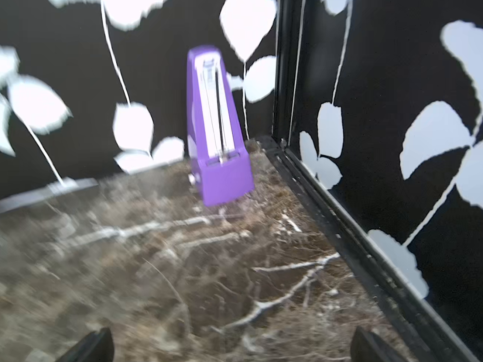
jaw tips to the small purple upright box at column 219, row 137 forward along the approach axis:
0.284 m
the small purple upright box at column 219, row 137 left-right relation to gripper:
Left
